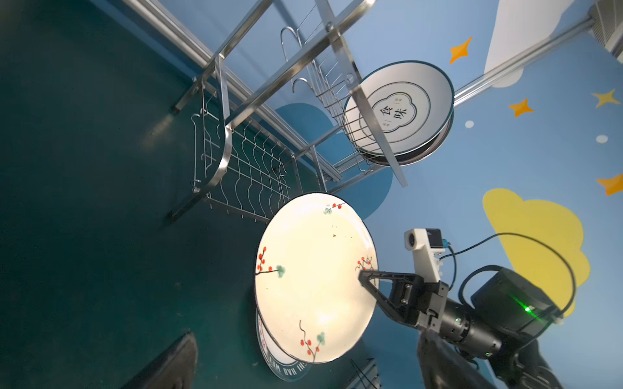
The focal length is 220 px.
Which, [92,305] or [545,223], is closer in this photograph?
[92,305]

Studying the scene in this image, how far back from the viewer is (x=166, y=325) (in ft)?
0.94

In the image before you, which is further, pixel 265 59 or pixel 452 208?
pixel 452 208

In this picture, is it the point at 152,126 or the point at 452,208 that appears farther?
the point at 452,208

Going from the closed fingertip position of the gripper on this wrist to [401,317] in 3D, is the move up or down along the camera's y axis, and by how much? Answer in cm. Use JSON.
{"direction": "down", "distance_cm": 8.1}

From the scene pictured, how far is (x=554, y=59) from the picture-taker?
0.67 meters

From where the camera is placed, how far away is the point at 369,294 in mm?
307

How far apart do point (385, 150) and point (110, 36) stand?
0.49 m

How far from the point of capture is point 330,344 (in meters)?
0.26

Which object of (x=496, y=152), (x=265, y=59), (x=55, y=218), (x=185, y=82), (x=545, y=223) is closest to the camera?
(x=55, y=218)

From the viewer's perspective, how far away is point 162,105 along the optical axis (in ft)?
1.32

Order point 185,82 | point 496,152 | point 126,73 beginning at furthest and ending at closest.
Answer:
1. point 496,152
2. point 185,82
3. point 126,73

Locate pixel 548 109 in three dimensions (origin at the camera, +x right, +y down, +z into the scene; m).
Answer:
(0.727, -0.290, 0.655)

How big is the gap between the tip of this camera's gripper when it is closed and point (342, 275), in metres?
0.21

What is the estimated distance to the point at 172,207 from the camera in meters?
0.35

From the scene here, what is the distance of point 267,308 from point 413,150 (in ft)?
1.12

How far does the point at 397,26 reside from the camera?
539mm

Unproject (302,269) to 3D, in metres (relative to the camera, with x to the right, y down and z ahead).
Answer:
(-0.006, 0.066, 0.263)

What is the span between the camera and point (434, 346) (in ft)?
0.27

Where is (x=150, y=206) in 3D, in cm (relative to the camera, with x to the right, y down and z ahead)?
(-23.2, -0.7, 32.1)

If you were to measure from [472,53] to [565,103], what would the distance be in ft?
0.97

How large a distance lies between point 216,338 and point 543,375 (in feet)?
1.46

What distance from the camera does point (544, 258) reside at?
1.959 ft

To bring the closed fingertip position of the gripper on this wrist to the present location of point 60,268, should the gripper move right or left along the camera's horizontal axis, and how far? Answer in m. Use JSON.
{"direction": "left", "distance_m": 0.257}

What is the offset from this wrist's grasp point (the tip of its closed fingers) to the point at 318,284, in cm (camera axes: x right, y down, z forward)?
(1.4, 3.6, 18.2)

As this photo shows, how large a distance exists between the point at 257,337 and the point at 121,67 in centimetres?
48.4

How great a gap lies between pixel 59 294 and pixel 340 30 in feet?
1.25
